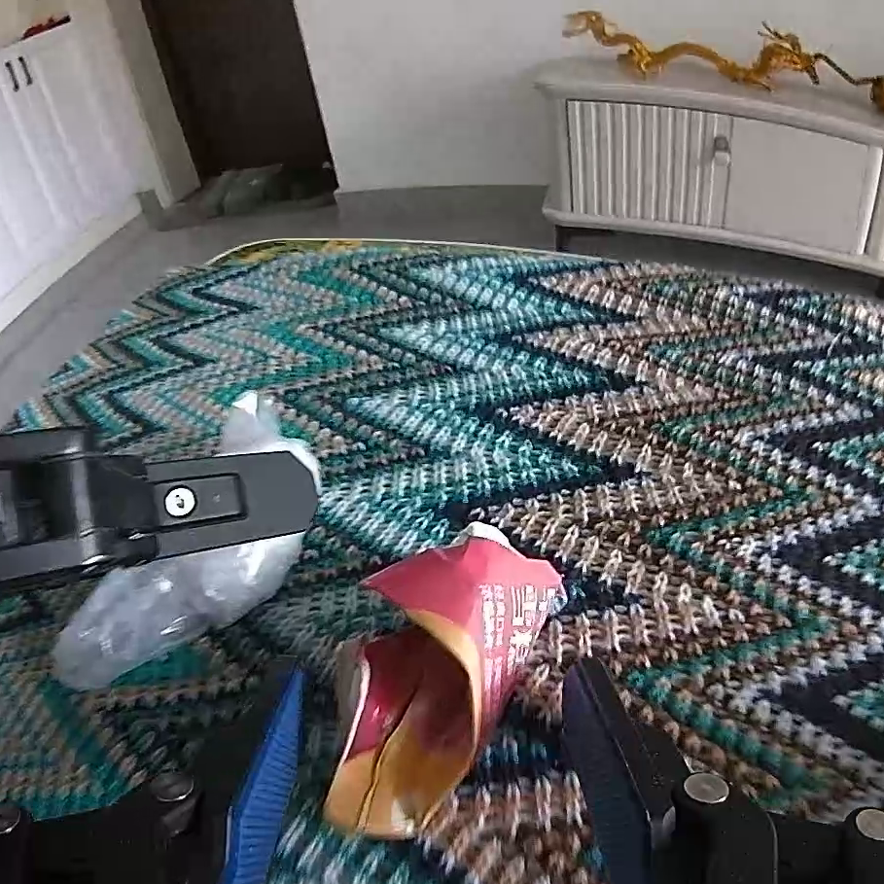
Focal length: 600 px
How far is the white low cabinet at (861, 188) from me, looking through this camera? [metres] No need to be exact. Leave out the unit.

0.74

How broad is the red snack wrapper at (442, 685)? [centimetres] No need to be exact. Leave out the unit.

3

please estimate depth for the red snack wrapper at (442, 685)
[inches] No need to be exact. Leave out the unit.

5

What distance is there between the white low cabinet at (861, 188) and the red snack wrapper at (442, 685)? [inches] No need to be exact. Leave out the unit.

45

